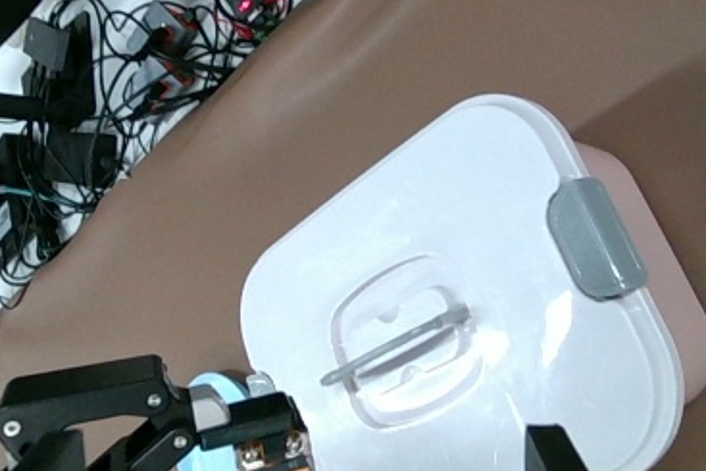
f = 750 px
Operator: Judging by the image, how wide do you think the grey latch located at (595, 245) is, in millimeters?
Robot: ~35 millimeters
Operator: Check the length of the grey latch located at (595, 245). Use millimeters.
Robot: ~65 millimeters
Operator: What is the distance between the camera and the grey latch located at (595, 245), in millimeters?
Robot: ~392 millimeters
